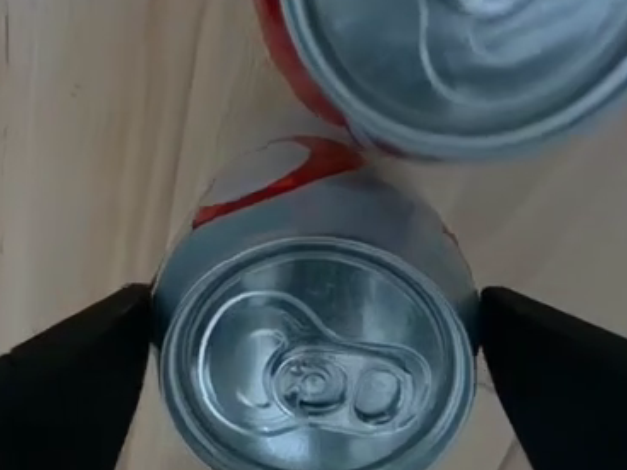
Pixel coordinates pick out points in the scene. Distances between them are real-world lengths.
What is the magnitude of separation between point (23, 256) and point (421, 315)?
0.811 ft

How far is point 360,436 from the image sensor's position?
0.337ft

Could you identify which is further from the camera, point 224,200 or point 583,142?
point 583,142

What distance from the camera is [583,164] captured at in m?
0.21

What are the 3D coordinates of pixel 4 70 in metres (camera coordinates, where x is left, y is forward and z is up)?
(0.142, 0.239, 0.075)

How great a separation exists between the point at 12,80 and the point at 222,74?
9.8 cm

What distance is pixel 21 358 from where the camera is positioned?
7.0 cm

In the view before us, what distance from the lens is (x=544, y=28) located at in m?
0.07

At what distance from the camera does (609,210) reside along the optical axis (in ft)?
0.70

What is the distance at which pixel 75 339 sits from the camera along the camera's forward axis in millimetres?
77

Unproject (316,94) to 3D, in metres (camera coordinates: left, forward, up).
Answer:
(0.000, 0.086, 0.022)

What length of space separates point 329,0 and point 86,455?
0.07 meters

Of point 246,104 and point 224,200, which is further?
point 246,104

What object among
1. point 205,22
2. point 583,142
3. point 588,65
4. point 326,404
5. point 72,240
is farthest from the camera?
point 72,240

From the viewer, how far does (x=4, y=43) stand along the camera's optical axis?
23.4 centimetres

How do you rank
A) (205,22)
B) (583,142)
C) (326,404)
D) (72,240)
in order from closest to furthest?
(326,404), (583,142), (205,22), (72,240)

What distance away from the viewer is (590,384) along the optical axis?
79 mm

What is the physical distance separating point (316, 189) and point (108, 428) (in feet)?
0.18

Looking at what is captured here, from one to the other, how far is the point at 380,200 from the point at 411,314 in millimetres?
23

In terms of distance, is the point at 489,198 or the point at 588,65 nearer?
the point at 588,65

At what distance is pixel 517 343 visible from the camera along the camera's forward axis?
0.10m

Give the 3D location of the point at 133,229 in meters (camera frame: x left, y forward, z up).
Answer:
(0.090, 0.268, 0.003)

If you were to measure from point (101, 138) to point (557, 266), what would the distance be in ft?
0.67
